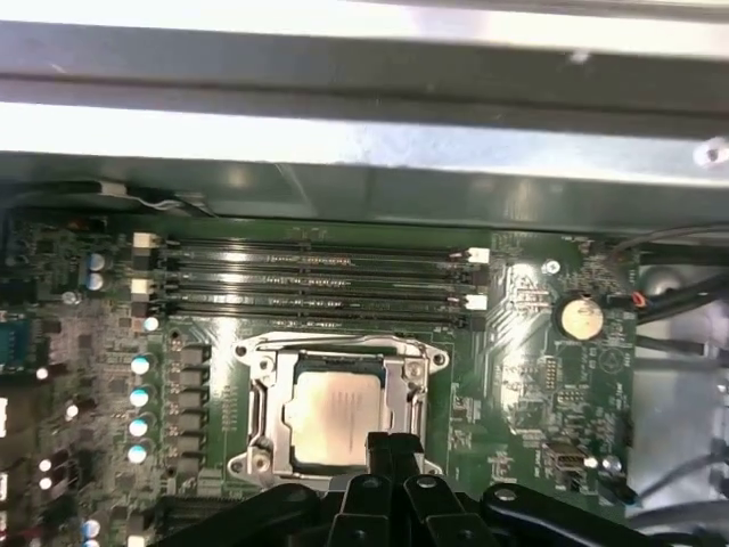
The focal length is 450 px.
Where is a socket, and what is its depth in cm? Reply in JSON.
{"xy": [263, 383], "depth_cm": 21.6}
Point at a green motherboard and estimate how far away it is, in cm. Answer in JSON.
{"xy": [535, 376], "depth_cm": 22.1}
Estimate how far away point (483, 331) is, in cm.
20.8
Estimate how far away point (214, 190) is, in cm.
17.4
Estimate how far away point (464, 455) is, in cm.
22.1
